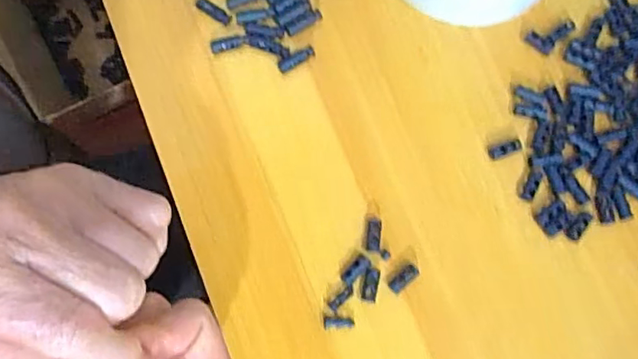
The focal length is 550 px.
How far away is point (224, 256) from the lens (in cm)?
30.2

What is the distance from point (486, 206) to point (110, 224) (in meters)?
0.208

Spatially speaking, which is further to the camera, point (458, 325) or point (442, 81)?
point (442, 81)

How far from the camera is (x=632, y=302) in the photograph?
0.312 metres

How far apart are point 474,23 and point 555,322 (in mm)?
183

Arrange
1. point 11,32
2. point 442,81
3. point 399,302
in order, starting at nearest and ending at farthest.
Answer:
1. point 399,302
2. point 442,81
3. point 11,32

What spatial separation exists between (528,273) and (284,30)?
20.1 centimetres

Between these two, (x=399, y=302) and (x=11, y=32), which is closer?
(x=399, y=302)

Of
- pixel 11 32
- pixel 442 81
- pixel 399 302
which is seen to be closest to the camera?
pixel 399 302

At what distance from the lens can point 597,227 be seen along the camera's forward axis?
315mm

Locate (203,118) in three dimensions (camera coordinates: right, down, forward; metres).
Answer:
(-0.068, -0.036, 0.325)

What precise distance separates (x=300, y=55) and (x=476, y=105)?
0.110 meters

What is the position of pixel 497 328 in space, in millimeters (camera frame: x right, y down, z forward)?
(99, 83, 306)

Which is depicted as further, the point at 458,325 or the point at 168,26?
the point at 168,26

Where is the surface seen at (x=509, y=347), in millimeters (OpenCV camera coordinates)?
(105, 93, 305)

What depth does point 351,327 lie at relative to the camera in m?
0.300

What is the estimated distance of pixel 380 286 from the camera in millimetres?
304

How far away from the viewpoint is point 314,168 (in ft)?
1.046

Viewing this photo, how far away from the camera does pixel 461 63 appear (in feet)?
1.109

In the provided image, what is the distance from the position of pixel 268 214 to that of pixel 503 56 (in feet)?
0.564

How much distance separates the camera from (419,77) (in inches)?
13.31

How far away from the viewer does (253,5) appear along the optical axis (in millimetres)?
335

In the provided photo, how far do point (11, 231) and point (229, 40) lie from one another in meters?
0.193
